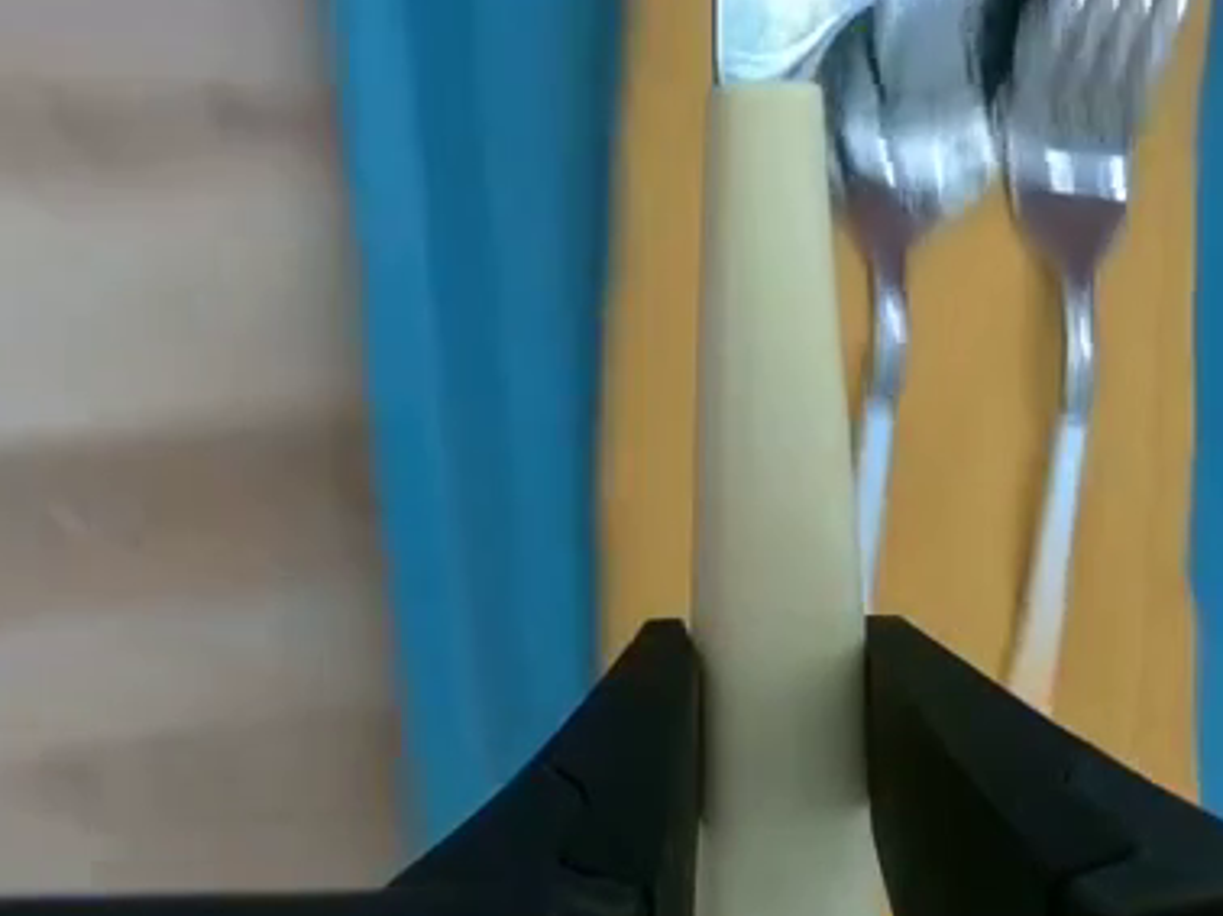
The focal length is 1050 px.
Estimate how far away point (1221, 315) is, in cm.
23.0
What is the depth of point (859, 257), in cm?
19.5
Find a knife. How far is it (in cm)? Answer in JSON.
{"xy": [778, 364], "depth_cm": 10.3}
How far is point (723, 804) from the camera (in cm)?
9.4
